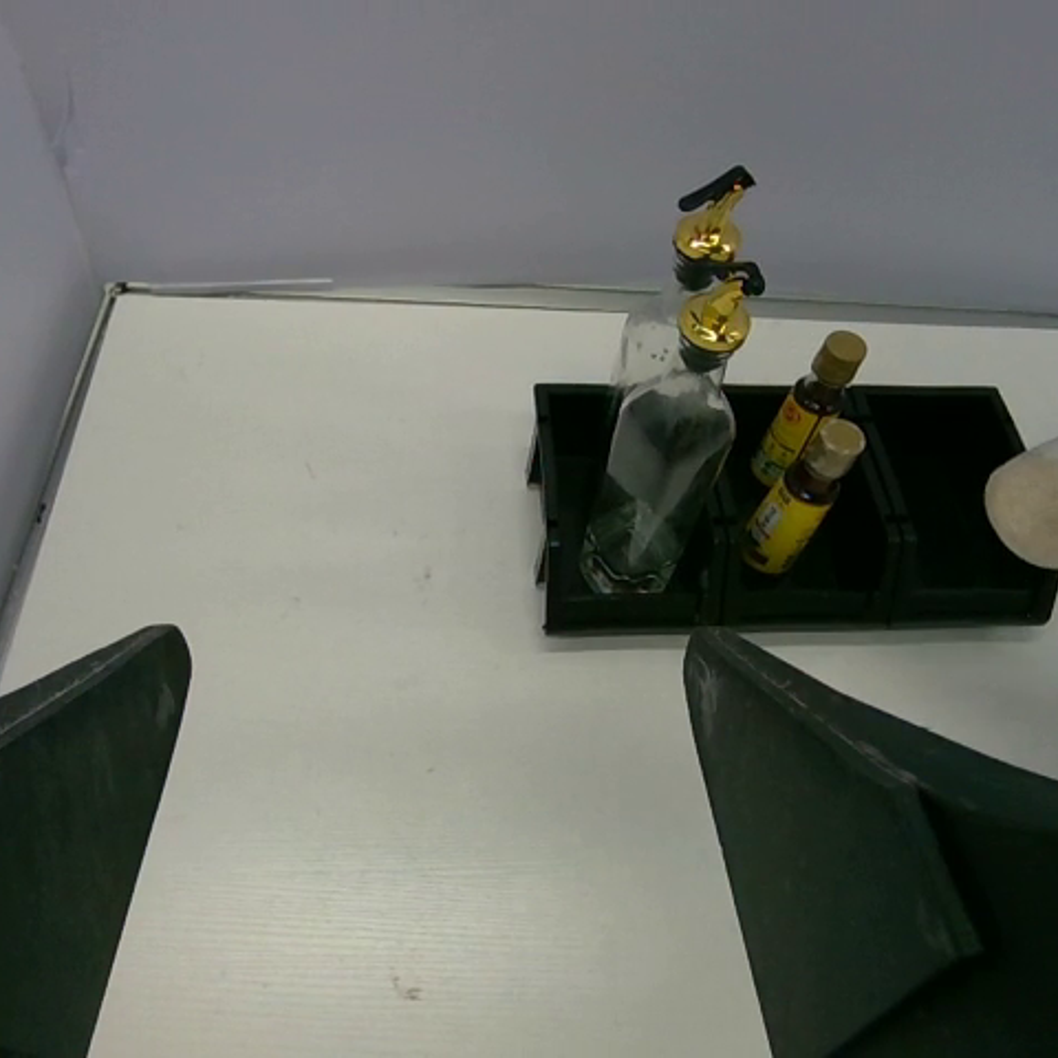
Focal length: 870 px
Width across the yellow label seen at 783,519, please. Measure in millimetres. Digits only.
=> 40
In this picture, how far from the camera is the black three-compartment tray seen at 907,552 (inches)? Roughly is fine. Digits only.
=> 23
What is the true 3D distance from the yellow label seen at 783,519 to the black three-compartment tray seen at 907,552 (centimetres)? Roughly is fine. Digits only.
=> 9
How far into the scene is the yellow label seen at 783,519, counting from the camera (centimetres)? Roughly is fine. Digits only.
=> 58
